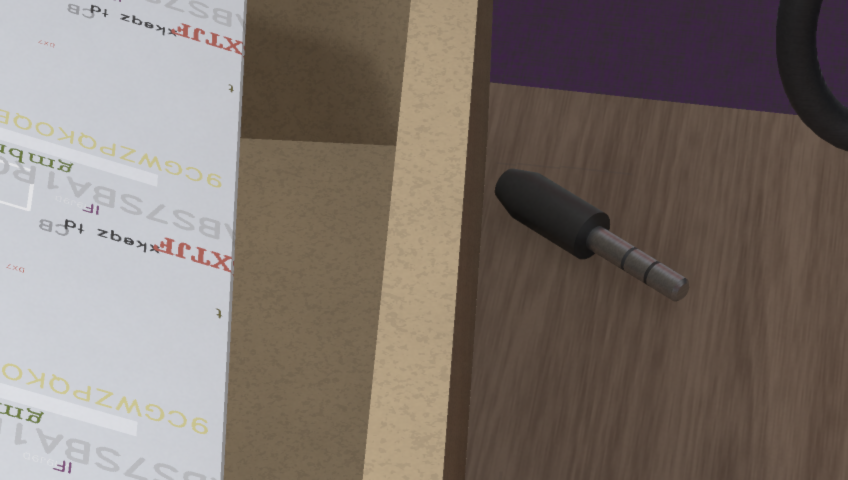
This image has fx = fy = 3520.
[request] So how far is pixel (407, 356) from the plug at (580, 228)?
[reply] 294 mm
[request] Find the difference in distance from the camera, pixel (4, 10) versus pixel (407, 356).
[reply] 121 mm
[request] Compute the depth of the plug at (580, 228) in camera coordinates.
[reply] 857 mm
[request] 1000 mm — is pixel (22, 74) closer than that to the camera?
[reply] Yes
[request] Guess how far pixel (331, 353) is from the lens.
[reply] 830 mm
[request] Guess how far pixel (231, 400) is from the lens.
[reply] 816 mm
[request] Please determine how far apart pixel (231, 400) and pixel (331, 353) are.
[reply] 29 mm
